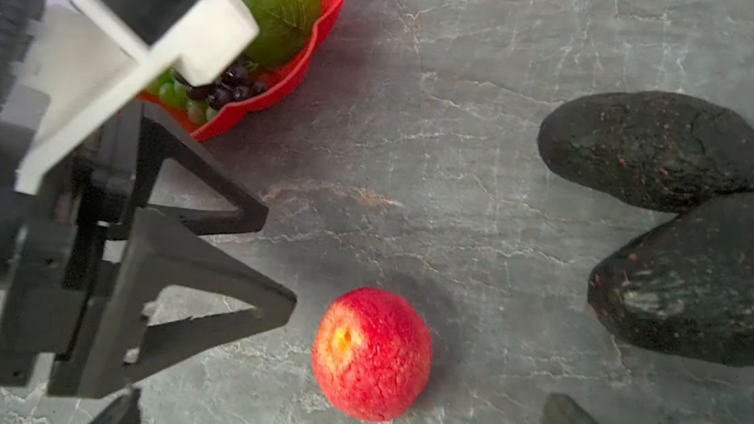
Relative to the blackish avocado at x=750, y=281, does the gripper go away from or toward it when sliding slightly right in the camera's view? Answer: toward
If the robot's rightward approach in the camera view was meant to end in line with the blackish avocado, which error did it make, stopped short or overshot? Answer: stopped short
